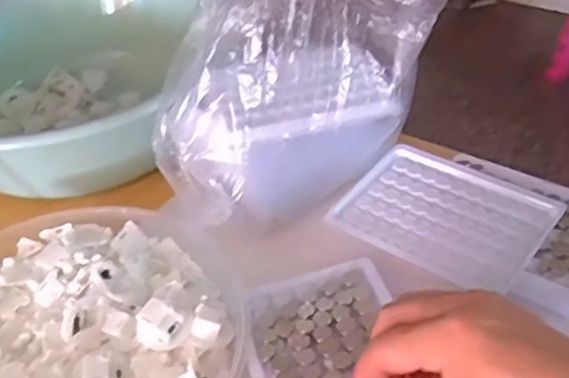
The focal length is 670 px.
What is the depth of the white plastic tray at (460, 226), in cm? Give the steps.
Edge pixels: (356, 184), (534, 255)
True size: about 12.8 cm
Size in pixels = sqrt((534 - 356)^2 + (255 - 184)^2) = 192 px
Distance = focal length * true size / size in pixels = 670 * 12.8 / 192 = 44.7 cm
